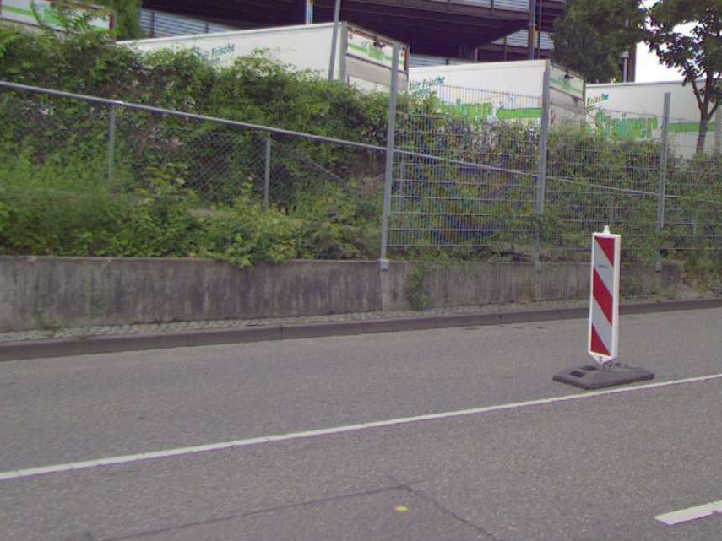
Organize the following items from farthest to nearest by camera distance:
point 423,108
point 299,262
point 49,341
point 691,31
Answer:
point 691,31 → point 423,108 → point 299,262 → point 49,341

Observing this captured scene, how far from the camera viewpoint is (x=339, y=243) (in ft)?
34.0

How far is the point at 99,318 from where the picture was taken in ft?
29.0

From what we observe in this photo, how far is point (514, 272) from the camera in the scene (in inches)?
453

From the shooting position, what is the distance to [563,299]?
11395mm

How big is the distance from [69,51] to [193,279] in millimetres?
4790

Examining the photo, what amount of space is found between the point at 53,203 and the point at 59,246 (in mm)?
427

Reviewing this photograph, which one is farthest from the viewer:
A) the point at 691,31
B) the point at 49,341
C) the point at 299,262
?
the point at 691,31

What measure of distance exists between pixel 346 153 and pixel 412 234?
3.06 m

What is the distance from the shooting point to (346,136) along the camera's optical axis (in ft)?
44.5

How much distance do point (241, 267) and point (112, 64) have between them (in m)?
4.57

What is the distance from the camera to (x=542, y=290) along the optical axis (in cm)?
1178

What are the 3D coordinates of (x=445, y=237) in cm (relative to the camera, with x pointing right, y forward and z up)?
(113, 1105, 42)

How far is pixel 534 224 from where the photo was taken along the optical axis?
1162cm

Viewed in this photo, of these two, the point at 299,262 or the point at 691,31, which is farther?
the point at 691,31

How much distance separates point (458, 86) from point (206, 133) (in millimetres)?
9809

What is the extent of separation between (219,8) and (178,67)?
1573 inches

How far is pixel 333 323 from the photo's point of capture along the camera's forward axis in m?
9.59

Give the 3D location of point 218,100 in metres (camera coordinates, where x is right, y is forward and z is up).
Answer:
(-2.10, 12.54, 2.44)

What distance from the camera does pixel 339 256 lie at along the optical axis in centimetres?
1019

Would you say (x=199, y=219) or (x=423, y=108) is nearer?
(x=199, y=219)

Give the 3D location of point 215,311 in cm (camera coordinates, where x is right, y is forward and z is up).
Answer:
(-158, 949, -42)

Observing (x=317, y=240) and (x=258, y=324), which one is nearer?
(x=258, y=324)
